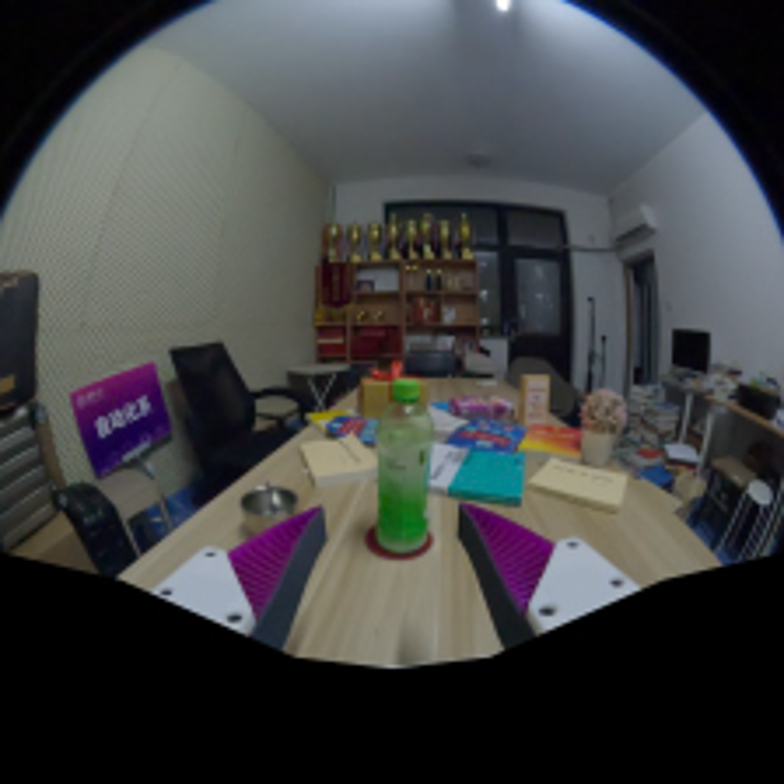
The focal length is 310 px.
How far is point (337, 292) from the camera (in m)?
3.097
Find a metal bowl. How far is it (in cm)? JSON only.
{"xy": [271, 505], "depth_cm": 34.6}
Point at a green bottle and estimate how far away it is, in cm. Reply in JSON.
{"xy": [404, 474], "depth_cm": 30.8}
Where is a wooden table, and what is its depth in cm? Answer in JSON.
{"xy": [369, 603], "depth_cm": 25.3}
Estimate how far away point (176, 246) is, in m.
1.219
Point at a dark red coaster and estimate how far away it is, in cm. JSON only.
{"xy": [400, 554], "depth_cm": 33.5}
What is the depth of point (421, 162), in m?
2.671
